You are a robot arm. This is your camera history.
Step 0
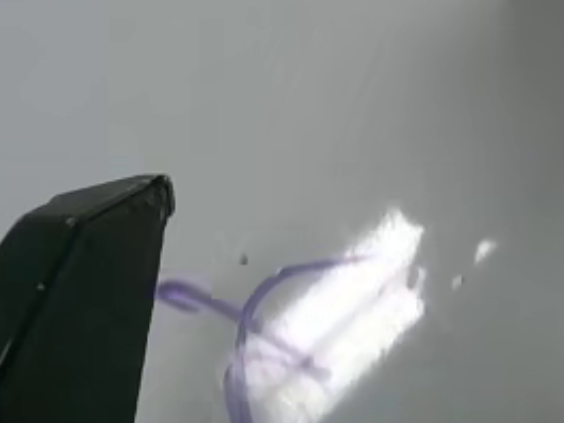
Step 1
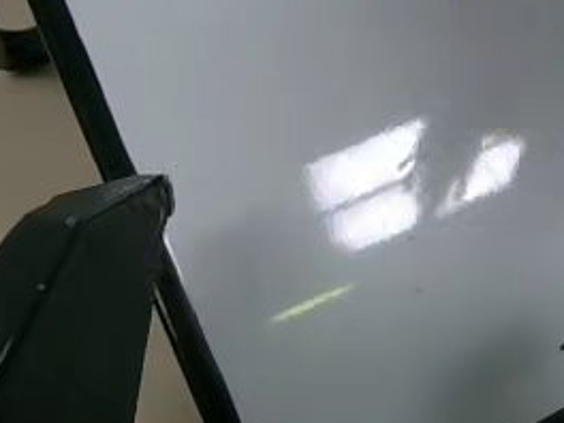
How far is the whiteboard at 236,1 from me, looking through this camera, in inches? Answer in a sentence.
The distance between the lens and the whiteboard at 236,1 is 5.7 in.
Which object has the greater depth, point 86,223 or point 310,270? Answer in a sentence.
Between point 86,223 and point 310,270, the object deeper in the scene is point 310,270.
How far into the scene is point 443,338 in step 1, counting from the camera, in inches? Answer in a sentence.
The range from the camera to point 443,338 in step 1 is 5.3 in.
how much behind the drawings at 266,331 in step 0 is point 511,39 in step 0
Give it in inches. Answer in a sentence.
From the camera, point 511,39 in step 0 is more distant than the drawings at 266,331 in step 0 by 1.4 in.
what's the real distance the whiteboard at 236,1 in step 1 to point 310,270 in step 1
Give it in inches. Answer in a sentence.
The direct distance between the whiteboard at 236,1 in step 1 and point 310,270 in step 1 works out to 1.9 in.
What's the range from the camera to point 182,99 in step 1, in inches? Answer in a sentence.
Point 182,99 in step 1 lies at roughly 5.5 in from the camera.
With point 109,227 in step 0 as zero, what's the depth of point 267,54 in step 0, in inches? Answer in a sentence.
Compared with point 109,227 in step 0, point 267,54 in step 0 is farther from the lens by 3.3 in.
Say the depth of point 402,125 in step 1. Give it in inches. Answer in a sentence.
The camera is separated from point 402,125 in step 1 by 5.6 in.
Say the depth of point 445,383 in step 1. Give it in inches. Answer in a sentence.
The range from the camera to point 445,383 in step 1 is 5.2 in.
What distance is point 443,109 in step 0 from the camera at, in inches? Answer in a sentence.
Seen from the camera, point 443,109 in step 0 lies at a depth of 6.7 in.
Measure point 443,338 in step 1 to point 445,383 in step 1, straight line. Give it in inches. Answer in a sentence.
Point 443,338 in step 1 and point 445,383 in step 1 are 0.3 in apart.
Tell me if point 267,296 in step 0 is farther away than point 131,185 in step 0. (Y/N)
Y
